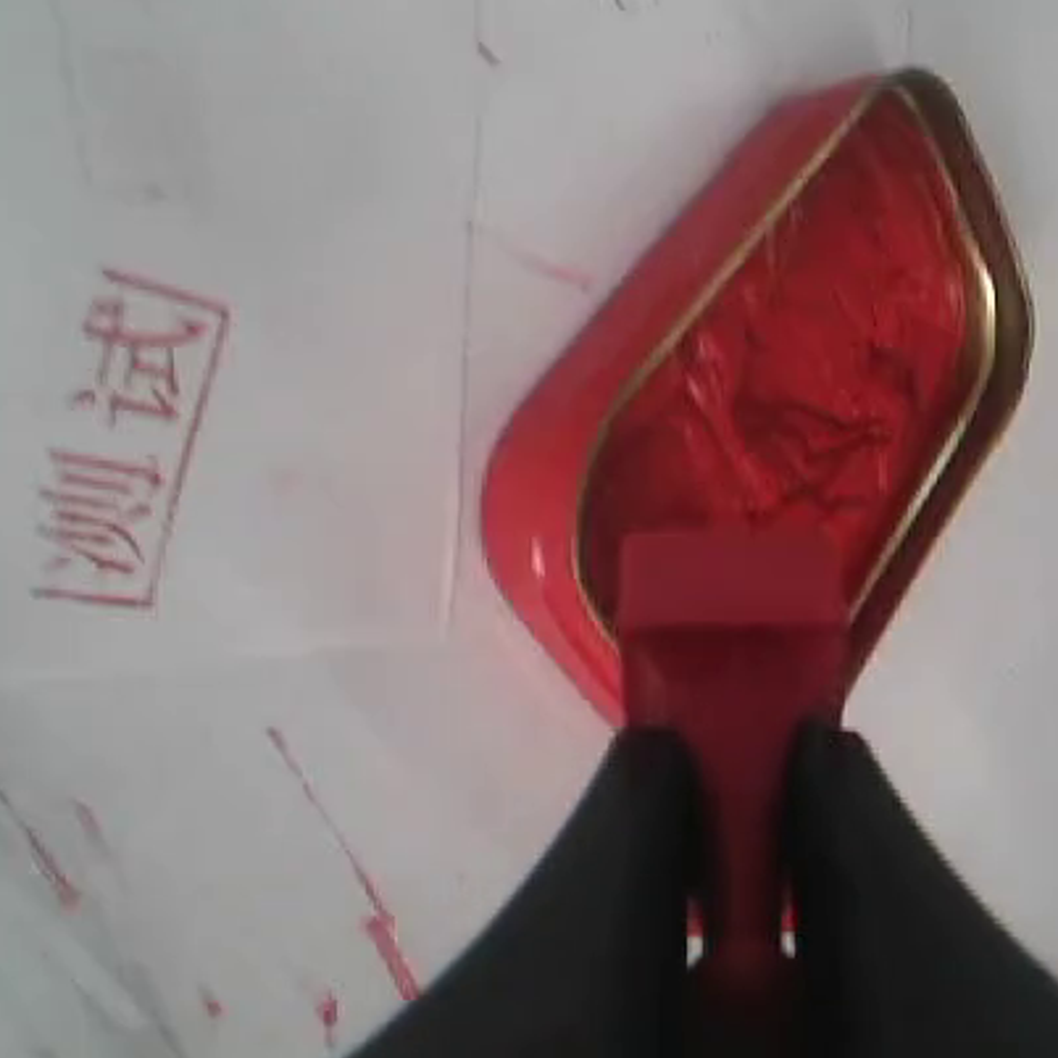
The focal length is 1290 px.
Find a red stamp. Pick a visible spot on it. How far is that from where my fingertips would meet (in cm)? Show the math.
Where the fingertips would meet: pixel (738, 824), depth ~ 12.0 cm
Red stamp: pixel (111, 485), depth ~ 15.7 cm
Forward = object depth - fingertip depth = 15.7 - 12.0 = 3.7 cm
Right of the fingertips ~ -7.5 cm
Down from the fingertips ~ -3.1 cm
Distance = sqrt(forward**2 + right**2 + down**2) = sqrt(3.7**2 + (-7.5)**2 + (-3.1)**2) = 8.9 cm
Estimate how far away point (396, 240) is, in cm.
18.5
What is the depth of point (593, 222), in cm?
21.3
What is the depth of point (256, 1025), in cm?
17.6
